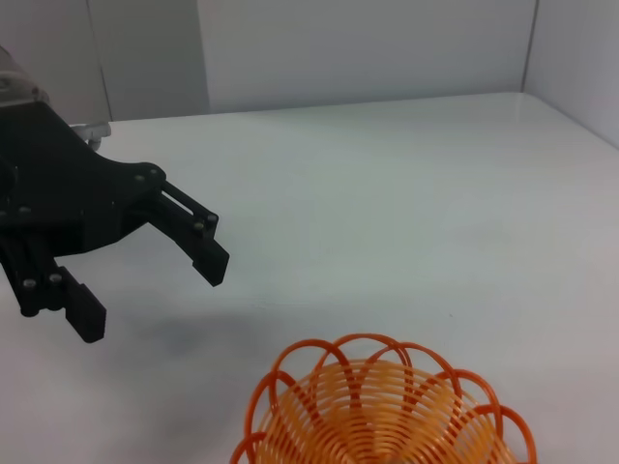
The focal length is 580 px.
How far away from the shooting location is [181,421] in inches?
11.88

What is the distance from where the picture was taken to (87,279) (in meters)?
0.408

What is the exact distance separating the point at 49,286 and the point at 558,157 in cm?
49.1

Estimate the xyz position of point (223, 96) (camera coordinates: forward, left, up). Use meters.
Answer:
(0.695, 0.109, 0.163)

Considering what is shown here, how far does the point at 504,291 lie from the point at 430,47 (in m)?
0.415

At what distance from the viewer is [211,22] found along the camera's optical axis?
0.653m

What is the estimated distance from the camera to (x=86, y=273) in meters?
0.415

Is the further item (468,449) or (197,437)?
(197,437)

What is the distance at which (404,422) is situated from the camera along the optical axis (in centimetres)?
28.1

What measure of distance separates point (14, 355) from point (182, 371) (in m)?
0.102

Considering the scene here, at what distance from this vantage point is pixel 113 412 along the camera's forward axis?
1.010ft

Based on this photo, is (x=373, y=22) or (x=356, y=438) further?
(x=373, y=22)

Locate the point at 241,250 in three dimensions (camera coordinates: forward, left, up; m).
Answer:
(0.438, 0.056, -0.013)

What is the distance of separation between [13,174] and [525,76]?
658mm

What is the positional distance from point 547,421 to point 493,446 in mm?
63

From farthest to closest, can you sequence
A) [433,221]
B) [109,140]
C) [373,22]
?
[373,22] > [109,140] > [433,221]

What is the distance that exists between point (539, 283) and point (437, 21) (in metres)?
0.413

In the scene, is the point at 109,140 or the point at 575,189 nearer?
the point at 575,189

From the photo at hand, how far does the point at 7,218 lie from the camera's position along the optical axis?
24.1 centimetres

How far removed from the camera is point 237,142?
617 millimetres

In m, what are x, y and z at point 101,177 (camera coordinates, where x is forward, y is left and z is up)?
(0.277, 0.101, 0.026)

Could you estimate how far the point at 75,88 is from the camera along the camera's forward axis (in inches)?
30.56

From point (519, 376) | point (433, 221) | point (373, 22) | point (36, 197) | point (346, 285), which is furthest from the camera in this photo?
point (373, 22)
